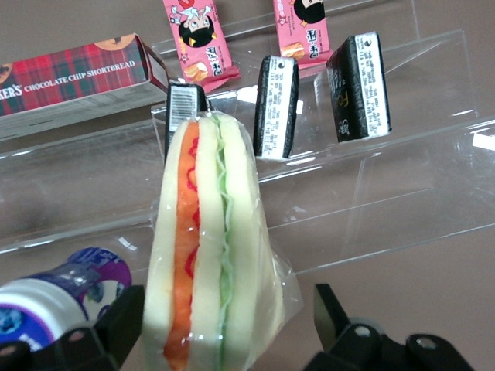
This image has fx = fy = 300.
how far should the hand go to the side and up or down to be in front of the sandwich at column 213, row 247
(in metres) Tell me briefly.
Needs 0.007 m left and 0.026 m up to point at the sandwich at column 213, row 247.
